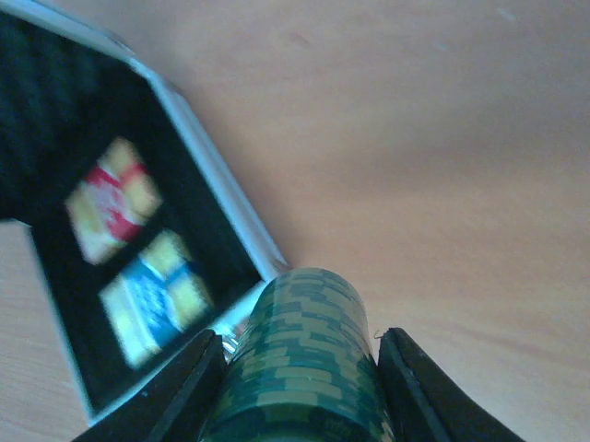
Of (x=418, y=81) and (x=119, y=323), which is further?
(x=119, y=323)

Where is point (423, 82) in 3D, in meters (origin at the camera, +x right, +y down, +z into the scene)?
(0.077, -0.083, 0.215)

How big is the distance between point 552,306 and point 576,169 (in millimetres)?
69

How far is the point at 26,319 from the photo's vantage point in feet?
1.281

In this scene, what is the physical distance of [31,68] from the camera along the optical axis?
0.250 meters

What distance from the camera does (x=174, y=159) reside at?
27.6 centimetres

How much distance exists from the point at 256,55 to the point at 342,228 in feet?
0.490

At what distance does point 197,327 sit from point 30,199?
22.2 cm

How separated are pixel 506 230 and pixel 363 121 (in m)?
0.105

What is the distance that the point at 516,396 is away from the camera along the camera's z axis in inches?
7.17

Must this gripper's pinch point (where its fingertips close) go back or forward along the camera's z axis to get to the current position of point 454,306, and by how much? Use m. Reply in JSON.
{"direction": "forward", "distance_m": 0.103}

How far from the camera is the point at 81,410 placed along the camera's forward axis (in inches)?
13.24

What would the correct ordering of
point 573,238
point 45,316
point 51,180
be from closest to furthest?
point 573,238
point 51,180
point 45,316

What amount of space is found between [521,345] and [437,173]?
10.0 cm

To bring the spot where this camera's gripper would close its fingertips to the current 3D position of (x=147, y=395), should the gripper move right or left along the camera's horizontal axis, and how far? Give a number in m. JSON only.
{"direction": "left", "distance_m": 0.026}

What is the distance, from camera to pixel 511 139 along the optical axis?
0.628 feet

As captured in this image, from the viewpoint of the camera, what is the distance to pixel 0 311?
41.5 cm

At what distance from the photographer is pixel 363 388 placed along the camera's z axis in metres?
0.064

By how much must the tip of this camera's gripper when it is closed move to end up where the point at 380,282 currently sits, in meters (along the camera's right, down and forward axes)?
(0.050, 0.004, 0.123)

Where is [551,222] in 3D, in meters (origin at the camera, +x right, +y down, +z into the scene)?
(0.130, 0.001, 0.181)

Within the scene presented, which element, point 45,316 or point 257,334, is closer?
point 257,334

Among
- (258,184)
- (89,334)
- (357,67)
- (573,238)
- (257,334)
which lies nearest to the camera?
(257,334)

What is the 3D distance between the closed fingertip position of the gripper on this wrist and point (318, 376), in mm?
31

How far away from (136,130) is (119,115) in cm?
2.4

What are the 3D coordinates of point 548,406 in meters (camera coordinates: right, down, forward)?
(0.125, 0.092, 0.176)

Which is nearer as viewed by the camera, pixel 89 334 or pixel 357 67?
pixel 357 67

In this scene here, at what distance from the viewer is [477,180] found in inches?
7.79
